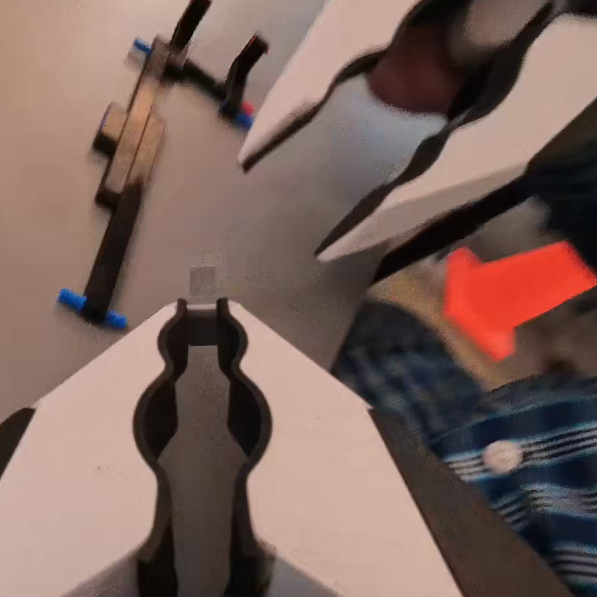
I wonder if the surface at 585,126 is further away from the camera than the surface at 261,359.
Yes
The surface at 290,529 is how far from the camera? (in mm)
Roughly 70 mm
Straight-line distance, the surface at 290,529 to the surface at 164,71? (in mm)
Roughly 236 mm
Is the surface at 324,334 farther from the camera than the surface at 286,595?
Yes
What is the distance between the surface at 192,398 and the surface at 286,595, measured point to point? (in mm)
Roughly 129 mm
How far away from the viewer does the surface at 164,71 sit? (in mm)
Roughly 252 mm
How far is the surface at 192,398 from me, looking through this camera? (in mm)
Roughly 188 mm
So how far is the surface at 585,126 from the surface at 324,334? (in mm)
Roughly 122 mm
